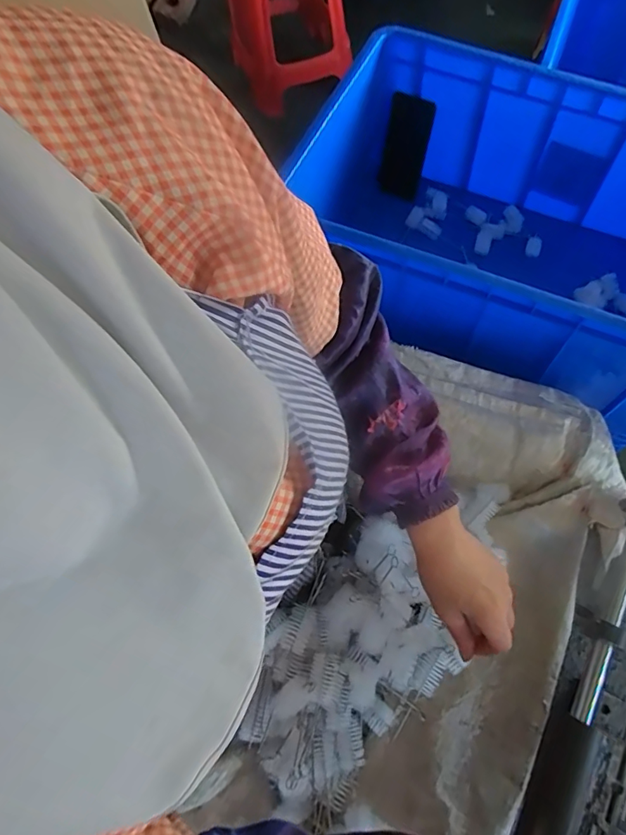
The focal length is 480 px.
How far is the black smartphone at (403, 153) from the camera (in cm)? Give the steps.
Edges: (415, 96), (392, 196)
Real size parallel to the image plane ≈ 18.7 cm
Apparent size = sqrt((415 - 392)^2 + (196 - 96)^2) = 103 px
Distance = focal length * real size / apparent size = 480 * 18.7 / 103 = 87.1 cm
